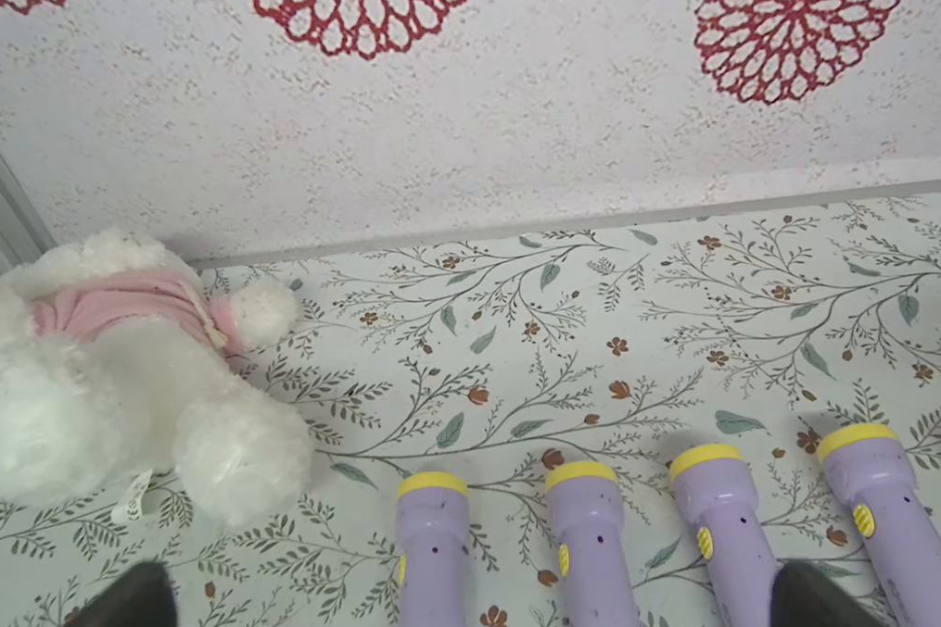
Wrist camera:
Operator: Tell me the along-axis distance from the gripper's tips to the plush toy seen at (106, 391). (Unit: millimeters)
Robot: 188
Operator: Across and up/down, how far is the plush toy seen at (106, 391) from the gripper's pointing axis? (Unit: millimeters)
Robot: left 189; down 119
